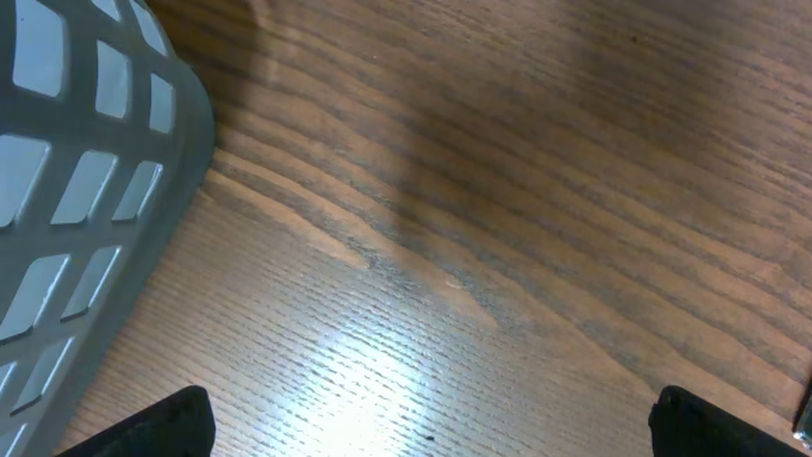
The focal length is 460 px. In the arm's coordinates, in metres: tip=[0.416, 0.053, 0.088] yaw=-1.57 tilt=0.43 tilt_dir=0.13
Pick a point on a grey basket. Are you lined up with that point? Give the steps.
Grey basket: pixel (95, 112)
Spot straight below the gripper: (440, 325)
Gap right in the picture ≈ -0.090 m
Gap up in the picture ≈ 0.070 m
Picture right, in the arm's axes = (cos(yaw), sin(yaw)) = (cos(-1.57), sin(-1.57)) = (0.001, -1.000)
Picture up, in the arm's axes = (-sin(yaw), cos(yaw)) = (1.000, 0.001)
Move = gap right · picture right + gap up · picture up = -0.090 · (0.001, -1.000) + 0.070 · (1.000, 0.001) = (0.070, 0.090) m
Target = tip + move = (0.416, 0.053) + (0.070, 0.090) = (0.486, 0.143) m
Distance to move = √(0.070² + 0.090²) = 0.114 m
Lined up (within 0.02 m)? 0.114 ≥ 0.02, so no
